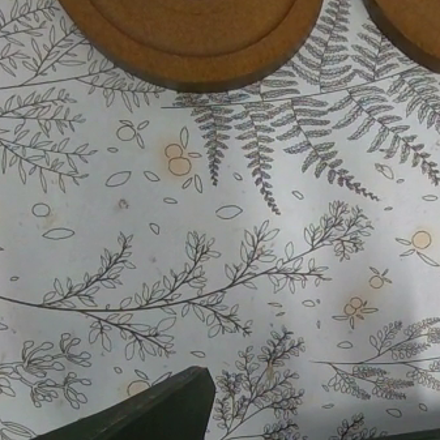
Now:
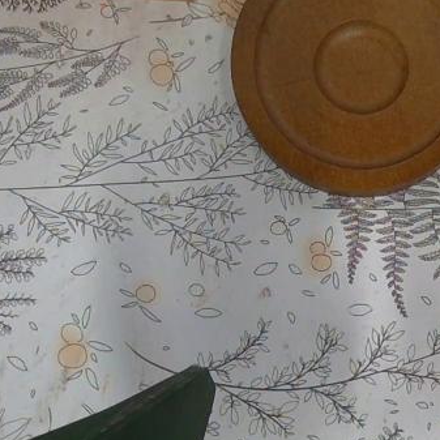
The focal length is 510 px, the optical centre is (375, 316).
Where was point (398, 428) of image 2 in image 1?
[287, 331]
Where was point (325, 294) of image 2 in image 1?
[189, 199]
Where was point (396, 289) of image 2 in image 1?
[264, 186]
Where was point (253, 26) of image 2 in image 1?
out of view
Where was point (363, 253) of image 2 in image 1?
[224, 152]
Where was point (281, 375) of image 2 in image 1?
[152, 291]
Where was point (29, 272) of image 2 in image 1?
out of view
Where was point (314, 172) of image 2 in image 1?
[154, 65]
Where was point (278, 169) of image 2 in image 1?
[116, 68]
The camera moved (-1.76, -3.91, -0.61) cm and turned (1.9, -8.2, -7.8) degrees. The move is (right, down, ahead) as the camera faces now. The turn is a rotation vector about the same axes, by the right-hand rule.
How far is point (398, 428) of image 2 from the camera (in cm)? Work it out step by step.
Match in image 1: (287, 331)
Lens distortion: small
With the camera's turn undone = (287, 331) rotated by (-1.9, 8.2, 7.8) degrees = (358, 341)
Parallax in y = 341 - 428 = -87 px
Pixels from centre = 341 - 316 = 25 px
Depth = (focal length · move down - pixels from centre · move ahead) / parallax = (510 · (-3.91) - 25 · (-0.61)) / (-87) = (-1994.1 - (-15.25)) / (-87) = -1978.85 / (-87) = 22.7 cm
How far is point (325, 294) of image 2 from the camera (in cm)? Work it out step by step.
Match in image 1: (189, 199)
Lens distortion: small
With the camera's turn undone = (189, 199) rotated by (-1.9, 8.2, 7.8) degrees = (284, 203)
Parallax in y = 203 - 294 = -91 px
Pixels from centre = 203 - 316 = -113 px
Depth = (focal length · move down - pixels from centre · move ahead) / parallax = (510 · (-3.91) - (-113) · (-0.61)) / (-91) = (-1994.1 - 68.93) / (-91) = -2063.03 / (-91) = 22.7 cm
